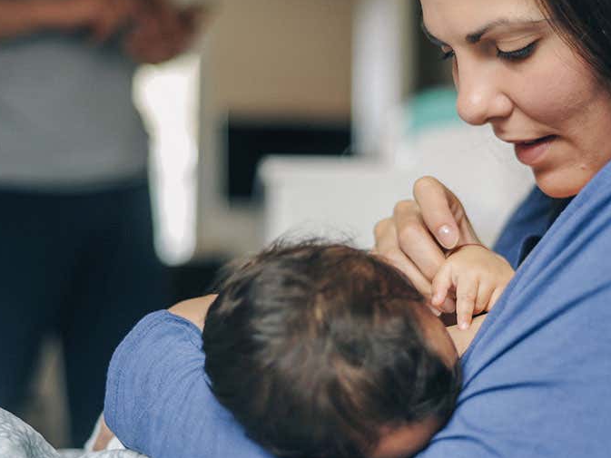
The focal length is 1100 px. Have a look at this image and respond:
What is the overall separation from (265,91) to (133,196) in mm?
5657

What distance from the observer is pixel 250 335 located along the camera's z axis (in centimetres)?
74

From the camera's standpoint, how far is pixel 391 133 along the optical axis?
3778 mm

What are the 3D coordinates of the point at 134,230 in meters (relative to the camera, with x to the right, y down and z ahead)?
(-0.28, 0.00, 1.81)

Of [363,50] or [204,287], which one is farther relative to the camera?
[363,50]

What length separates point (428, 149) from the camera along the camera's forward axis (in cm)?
246

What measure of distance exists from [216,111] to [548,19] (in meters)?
6.56

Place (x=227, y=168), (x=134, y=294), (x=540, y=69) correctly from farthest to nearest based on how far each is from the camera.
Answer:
(x=227, y=168), (x=134, y=294), (x=540, y=69)

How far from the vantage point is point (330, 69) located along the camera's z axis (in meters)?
7.51

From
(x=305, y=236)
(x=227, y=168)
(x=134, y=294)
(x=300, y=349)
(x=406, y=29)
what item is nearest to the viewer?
(x=300, y=349)

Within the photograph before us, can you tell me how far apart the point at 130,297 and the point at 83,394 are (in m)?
0.17

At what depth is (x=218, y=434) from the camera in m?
0.72

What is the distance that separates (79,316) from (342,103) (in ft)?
19.1

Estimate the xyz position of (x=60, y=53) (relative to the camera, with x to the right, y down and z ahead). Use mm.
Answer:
(-398, -286, 1776)

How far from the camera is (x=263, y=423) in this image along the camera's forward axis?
71 cm

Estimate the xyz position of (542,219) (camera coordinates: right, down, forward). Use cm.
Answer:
(25, -1, 113)

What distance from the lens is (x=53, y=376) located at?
12.9ft

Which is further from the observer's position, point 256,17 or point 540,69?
point 256,17

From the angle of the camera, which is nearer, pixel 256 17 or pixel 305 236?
pixel 305 236

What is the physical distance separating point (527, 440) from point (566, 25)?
1.10 feet

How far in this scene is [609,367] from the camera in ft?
2.15

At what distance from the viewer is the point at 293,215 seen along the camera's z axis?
2629 millimetres

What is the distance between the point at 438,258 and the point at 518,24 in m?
0.23
